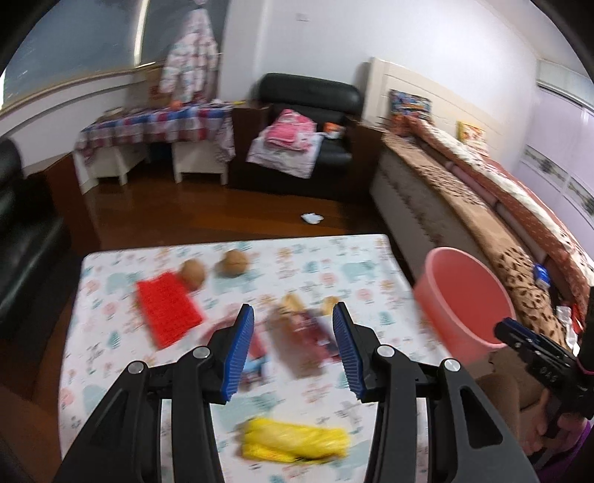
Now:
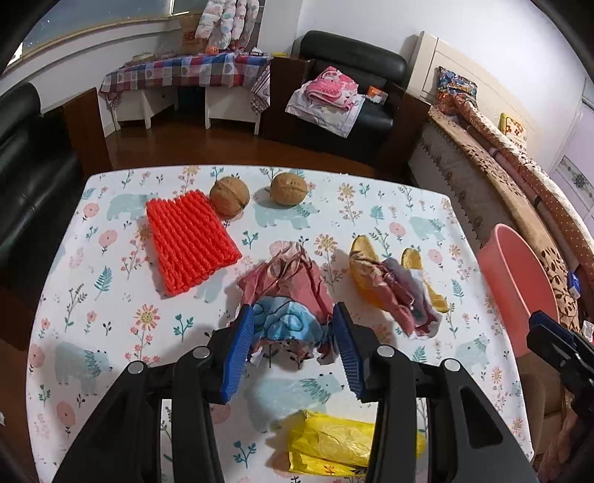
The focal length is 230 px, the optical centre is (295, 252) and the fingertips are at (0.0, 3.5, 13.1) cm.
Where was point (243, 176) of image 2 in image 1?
[202, 255]
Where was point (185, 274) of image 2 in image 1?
[170, 333]
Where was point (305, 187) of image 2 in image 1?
[247, 259]
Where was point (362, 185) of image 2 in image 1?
[299, 245]
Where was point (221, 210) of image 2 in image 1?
[188, 286]
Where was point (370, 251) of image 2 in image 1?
[296, 304]
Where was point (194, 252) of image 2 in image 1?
[174, 317]
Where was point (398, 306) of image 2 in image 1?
[315, 343]
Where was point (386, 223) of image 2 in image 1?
[318, 275]
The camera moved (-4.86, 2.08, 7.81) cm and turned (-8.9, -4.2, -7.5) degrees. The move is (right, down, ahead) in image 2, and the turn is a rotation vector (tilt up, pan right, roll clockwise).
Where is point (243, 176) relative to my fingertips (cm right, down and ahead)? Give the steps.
Same point in image 1: (202, 255)
Lens distortion: too large to triangulate
Depth ~ 23.8 cm
Right of the camera ~ -5.7 cm
Down from the camera ~ -8.3 cm
Offset = (right, down, depth) - fingertips = (-5.7, -8.3, 23.8) - (0.0, 3.5, 13.1) = (-5.7, -11.8, 10.7) cm
Would the fingertips close on that exact spot? no
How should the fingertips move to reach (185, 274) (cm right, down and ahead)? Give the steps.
Same point in image 1: (170, 333)
Lens distortion: too large to triangulate
Depth ~ 15.2 cm
Right of the camera ~ -7.9 cm
Down from the camera ~ 1.6 cm
Offset = (right, down, depth) - fingertips = (-7.9, 1.6, 15.2) - (0.0, 3.5, 13.1) = (-7.9, -1.9, 2.1) cm
Would the fingertips close on that exact spot? no
